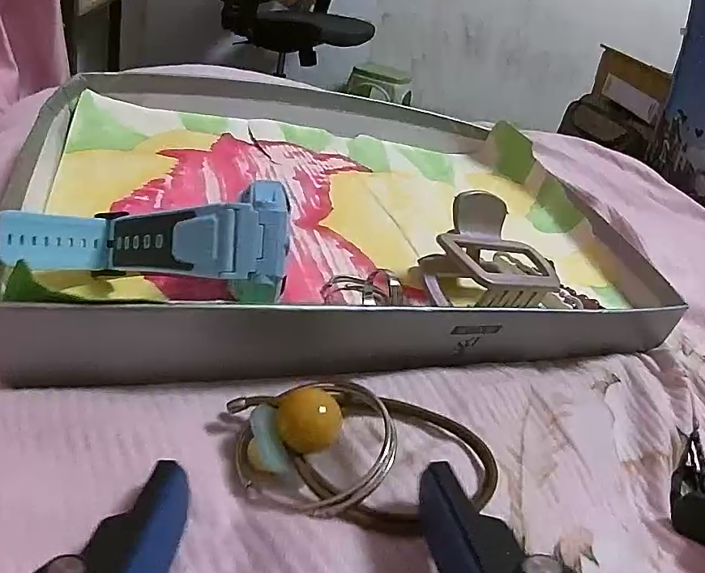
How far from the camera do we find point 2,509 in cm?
9.0

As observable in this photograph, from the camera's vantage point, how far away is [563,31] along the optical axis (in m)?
2.25

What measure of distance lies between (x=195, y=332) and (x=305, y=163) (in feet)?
0.64

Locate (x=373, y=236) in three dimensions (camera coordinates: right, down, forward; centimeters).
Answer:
(1.1, -2.6, 25.7)

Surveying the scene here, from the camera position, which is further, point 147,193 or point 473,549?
point 147,193

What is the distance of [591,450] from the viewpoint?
0.17 m

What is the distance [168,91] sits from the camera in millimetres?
314

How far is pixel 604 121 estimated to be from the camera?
4.692 ft

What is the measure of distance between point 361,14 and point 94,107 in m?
2.03

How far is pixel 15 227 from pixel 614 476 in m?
0.23

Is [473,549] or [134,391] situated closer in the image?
[473,549]

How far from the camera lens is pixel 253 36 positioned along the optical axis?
155.2 cm

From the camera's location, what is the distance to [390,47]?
6.915 ft

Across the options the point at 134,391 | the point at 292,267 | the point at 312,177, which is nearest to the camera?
the point at 134,391

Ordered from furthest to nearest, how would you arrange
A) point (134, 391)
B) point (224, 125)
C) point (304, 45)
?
point (304, 45), point (224, 125), point (134, 391)

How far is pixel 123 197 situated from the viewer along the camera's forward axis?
0.23 metres

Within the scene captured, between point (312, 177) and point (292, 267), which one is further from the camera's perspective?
point (312, 177)

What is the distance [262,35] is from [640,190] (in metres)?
1.40

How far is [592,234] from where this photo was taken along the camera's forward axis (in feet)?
1.09

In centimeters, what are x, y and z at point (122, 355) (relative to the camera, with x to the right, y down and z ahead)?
(-6.6, 1.9, 13.2)

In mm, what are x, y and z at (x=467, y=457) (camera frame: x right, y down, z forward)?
(36, 51, 143)

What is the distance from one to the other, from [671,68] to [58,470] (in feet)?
11.79

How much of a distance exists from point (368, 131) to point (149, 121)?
0.17m
